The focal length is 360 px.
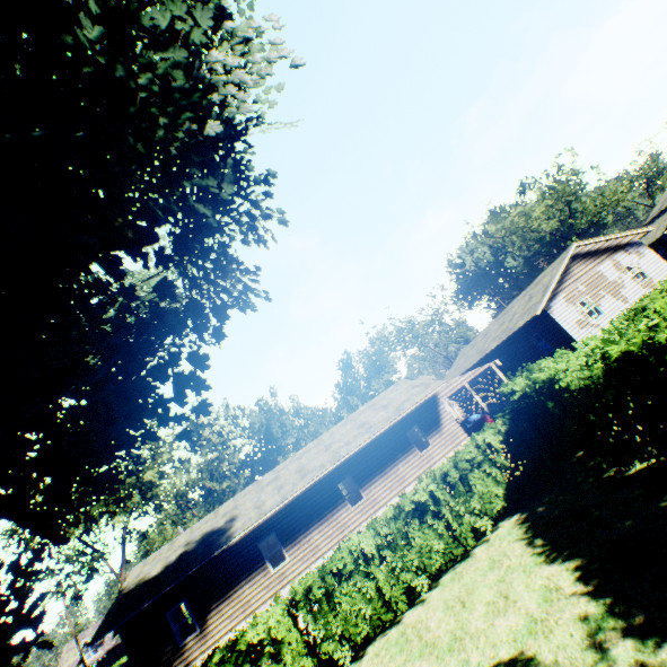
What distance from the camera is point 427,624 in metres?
8.76

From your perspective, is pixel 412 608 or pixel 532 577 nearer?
pixel 532 577

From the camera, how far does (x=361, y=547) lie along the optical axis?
34.3 ft

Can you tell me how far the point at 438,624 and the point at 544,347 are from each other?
30.0 metres

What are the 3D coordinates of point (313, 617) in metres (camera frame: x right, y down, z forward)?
(-0.52, 7.53, 9.81)

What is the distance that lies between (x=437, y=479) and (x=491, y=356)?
854 inches

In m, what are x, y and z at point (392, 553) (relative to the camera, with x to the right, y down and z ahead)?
(1.68, 6.25, 10.42)

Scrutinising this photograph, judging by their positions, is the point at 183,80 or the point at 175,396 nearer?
the point at 183,80

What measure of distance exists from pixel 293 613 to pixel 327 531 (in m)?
9.89

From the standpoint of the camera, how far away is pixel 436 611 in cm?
902

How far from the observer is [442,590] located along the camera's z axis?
31.8 feet

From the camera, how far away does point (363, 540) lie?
10442mm

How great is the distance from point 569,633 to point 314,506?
631 inches

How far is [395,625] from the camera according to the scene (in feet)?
32.1

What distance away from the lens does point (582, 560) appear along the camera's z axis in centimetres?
694

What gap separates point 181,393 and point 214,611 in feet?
43.9

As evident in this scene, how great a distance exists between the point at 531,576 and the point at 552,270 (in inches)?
891

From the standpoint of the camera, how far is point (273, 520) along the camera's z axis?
65.2 ft

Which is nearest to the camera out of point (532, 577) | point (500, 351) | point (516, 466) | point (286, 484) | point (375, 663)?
point (532, 577)

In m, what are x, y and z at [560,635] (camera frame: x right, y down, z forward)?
(3.58, 4.76, 5.75)

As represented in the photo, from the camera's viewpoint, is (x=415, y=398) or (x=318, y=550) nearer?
(x=318, y=550)

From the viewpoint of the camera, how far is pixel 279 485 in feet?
71.0

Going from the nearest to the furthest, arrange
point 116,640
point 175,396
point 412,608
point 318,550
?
point 412,608, point 175,396, point 318,550, point 116,640
